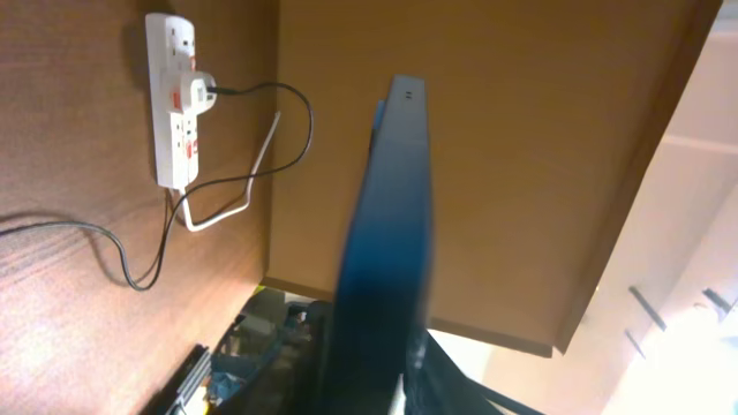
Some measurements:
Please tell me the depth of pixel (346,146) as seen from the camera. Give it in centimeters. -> 85.3 cm.
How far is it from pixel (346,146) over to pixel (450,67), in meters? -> 0.278 m.
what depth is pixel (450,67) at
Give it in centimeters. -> 75.1 cm.
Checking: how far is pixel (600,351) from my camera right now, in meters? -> 2.616 m.
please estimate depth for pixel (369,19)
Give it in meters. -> 0.746 m.
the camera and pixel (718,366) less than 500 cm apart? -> Yes.
